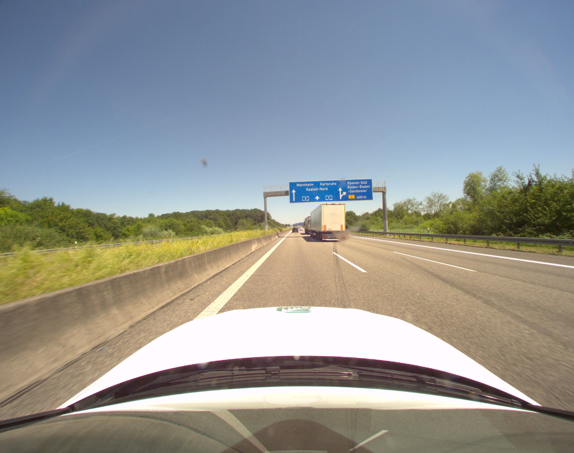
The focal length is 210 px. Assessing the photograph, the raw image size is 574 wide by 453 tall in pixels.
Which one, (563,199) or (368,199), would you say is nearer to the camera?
(563,199)

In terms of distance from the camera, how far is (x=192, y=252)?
6.75 meters

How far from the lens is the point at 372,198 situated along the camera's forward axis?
34.4 metres

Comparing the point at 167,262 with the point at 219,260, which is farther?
the point at 219,260

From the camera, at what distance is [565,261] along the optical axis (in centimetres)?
878

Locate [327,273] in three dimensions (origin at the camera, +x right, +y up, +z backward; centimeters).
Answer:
(119, -157, -704)

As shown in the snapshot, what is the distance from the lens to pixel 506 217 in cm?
1765

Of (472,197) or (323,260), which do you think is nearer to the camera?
(323,260)

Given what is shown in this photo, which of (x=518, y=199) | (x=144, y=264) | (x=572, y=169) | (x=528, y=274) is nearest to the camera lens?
(x=144, y=264)

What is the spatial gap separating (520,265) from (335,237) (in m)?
14.2

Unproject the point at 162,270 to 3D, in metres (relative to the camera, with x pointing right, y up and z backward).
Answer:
(-2.73, -0.94, -4.57)

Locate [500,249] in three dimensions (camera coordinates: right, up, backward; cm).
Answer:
(1314, -149, -1350)

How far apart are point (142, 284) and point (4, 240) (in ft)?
97.2

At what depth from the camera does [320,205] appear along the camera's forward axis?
24040 mm

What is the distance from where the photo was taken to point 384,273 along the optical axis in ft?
22.5

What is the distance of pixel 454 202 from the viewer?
212ft

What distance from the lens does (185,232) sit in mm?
54809

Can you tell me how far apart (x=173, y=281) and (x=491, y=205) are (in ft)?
89.5

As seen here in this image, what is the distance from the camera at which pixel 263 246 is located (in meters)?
17.7

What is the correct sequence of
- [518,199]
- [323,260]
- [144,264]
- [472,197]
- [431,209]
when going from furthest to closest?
[431,209], [472,197], [518,199], [323,260], [144,264]

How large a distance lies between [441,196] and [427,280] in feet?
202

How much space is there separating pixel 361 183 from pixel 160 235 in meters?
38.4

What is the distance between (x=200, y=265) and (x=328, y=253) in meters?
7.78
